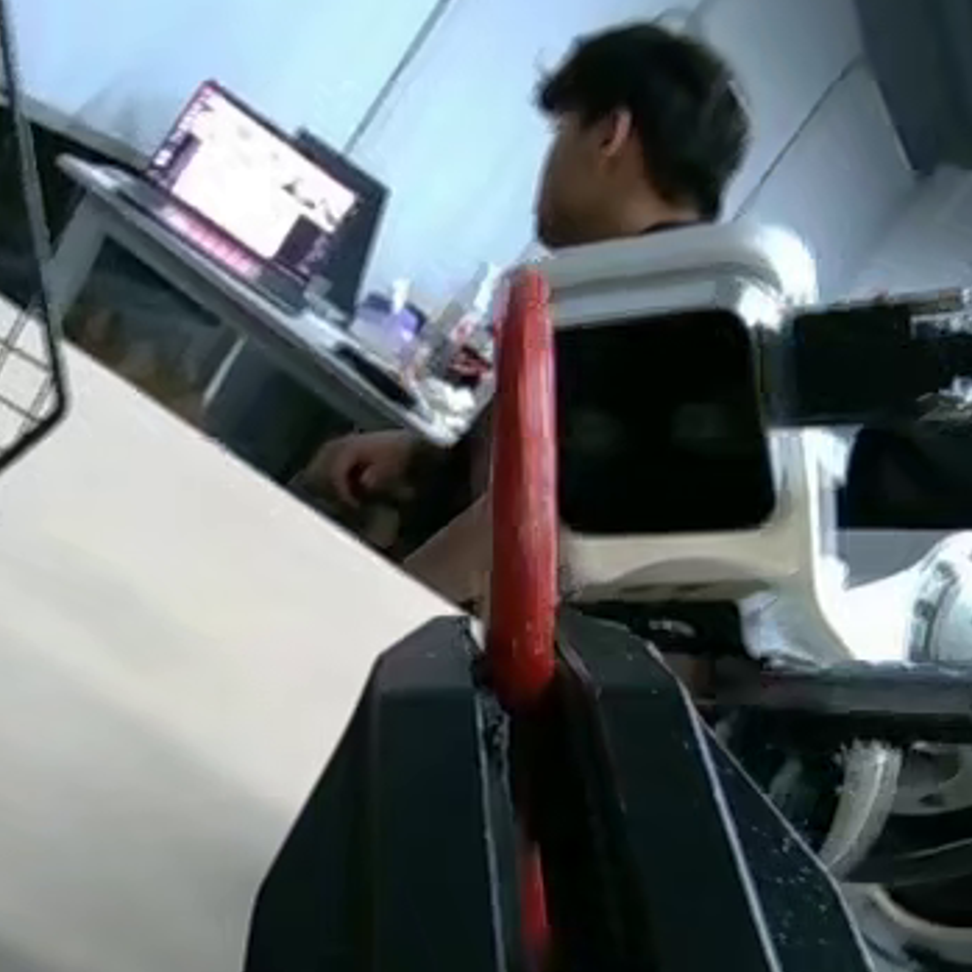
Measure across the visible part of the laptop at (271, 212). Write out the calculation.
True span ≈ 26.8 cm
Opposite edges: (169, 140), (328, 252)
Span in the image = √((328 − 169)² + (252 − 140)²) = 194 px
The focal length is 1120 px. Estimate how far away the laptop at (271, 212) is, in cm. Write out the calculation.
Distance from the camera = focal length × true span / span in the image = 1120 × 26.8 / 194 = 154.7 cm
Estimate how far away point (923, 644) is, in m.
0.253
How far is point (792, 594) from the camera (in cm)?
18.9
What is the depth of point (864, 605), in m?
0.223
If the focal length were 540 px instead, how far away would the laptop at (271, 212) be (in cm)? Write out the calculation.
Distance from the camera = focal length × true span / span in the image = 540 × 26.8 / 194 = 74.6 cm
